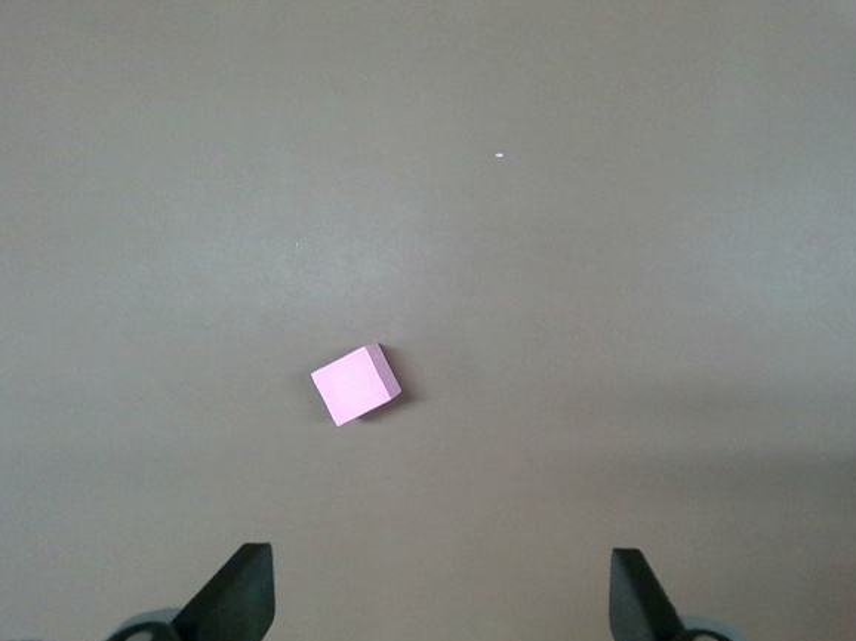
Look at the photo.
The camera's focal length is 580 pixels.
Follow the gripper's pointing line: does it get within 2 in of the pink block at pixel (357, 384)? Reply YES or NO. NO.
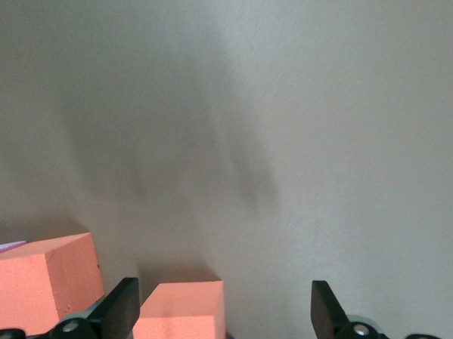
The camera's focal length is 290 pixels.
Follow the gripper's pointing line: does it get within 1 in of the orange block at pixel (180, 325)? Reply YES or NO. NO.
